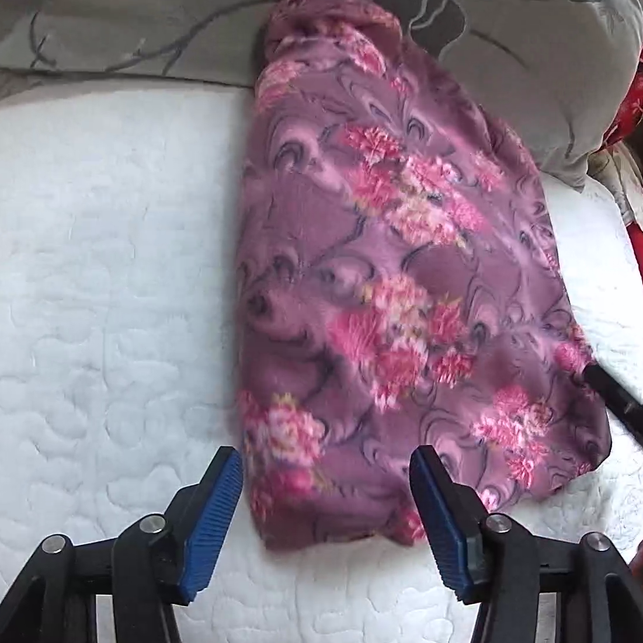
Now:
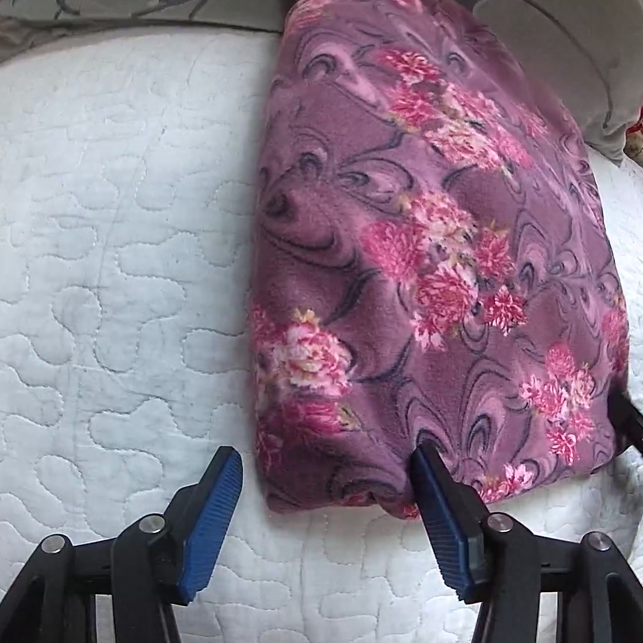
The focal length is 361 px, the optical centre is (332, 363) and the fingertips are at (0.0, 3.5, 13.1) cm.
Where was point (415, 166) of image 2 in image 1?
[376, 254]
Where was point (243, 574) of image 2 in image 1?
[248, 603]
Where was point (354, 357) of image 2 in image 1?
[326, 427]
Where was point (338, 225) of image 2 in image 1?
[310, 323]
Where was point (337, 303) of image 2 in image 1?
[310, 385]
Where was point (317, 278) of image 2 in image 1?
[293, 367]
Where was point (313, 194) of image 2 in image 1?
[287, 296]
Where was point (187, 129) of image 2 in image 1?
[168, 207]
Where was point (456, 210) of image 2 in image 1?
[413, 290]
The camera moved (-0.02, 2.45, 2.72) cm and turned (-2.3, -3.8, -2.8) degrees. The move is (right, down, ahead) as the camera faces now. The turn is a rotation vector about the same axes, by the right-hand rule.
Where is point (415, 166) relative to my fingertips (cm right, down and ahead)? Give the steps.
Same point in image 1: (376, 254)
Lens distortion: too large to triangulate
Depth by eye ≈ 12.8 cm
Right of the camera ≈ 3.4 cm
Down from the camera ≈ -8.0 cm
From the fingertips = (right, down, depth) - fingertips = (3.4, -8.0, 12.8) - (0.0, 3.5, 13.1) = (3.4, -11.5, -0.3) cm
Between the fingers? no
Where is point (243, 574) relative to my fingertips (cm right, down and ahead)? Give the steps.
Same point in image 1: (248, 603)
Lens distortion: too large to triangulate
Depth by eye ≈ 13.0 cm
Right of the camera ≈ -3.7 cm
Down from the camera ≈ 8.9 cm
From the fingertips = (right, down, depth) - fingertips = (-3.7, 8.9, 13.0) - (0.0, 3.5, 13.1) = (-3.7, 5.4, -0.1) cm
Between the fingers? no
